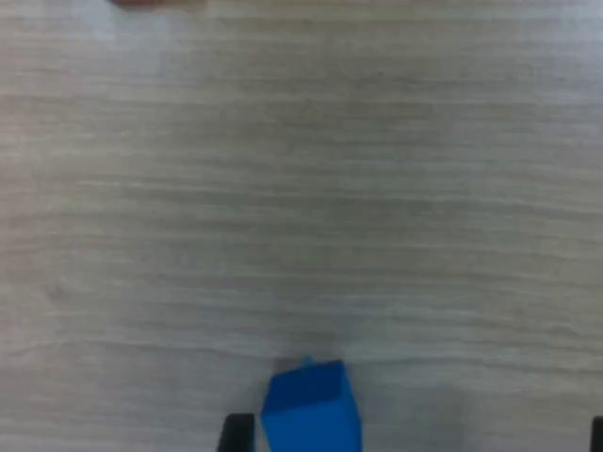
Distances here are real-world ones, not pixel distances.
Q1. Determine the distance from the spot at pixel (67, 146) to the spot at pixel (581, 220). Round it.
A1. 16 centimetres

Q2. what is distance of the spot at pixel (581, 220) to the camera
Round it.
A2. 18 centimetres

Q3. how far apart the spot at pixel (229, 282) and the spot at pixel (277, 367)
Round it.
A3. 3 centimetres

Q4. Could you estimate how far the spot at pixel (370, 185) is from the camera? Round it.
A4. 18 centimetres

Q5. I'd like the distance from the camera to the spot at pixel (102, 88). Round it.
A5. 18 centimetres

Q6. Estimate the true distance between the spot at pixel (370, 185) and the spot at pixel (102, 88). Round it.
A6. 9 centimetres

